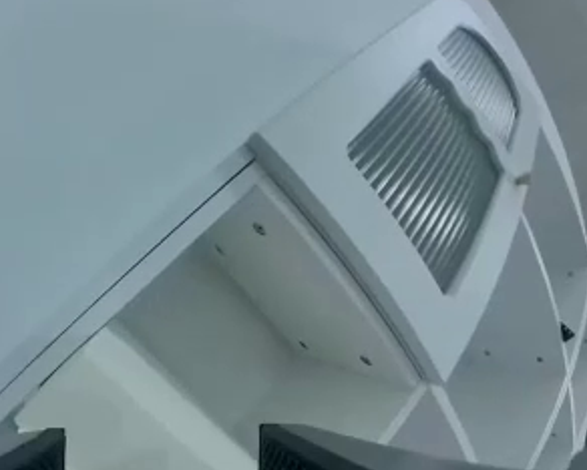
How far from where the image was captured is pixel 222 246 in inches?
15.09

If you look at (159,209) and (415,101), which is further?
(415,101)

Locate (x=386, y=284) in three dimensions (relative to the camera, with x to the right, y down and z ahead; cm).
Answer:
(8.1, 4.0, 27.5)

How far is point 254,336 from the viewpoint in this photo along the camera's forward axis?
0.451 meters

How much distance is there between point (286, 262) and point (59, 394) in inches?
9.26

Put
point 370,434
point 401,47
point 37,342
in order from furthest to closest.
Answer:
point 401,47, point 370,434, point 37,342

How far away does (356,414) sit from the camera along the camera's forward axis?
1.005 feet

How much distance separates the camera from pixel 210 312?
0.425 metres

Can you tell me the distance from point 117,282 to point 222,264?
0.248 m

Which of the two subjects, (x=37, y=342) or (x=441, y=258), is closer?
(x=37, y=342)

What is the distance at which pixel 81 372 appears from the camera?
4.33 inches

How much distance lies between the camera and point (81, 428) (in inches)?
3.97

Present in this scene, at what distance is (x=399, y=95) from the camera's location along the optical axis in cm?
34.5

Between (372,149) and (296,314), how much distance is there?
20.1 centimetres

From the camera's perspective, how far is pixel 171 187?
220 mm

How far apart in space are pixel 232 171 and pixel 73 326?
0.549ft

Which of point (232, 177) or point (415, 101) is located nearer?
point (232, 177)

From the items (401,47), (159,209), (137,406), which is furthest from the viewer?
(401,47)

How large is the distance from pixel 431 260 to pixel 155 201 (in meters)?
0.260

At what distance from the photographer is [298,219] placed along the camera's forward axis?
0.864 feet

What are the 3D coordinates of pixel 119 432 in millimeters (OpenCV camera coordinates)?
(-76, 97, 110)

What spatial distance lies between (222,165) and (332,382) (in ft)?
0.960

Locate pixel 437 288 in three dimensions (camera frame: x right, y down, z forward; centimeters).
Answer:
(14.1, 4.7, 30.9)
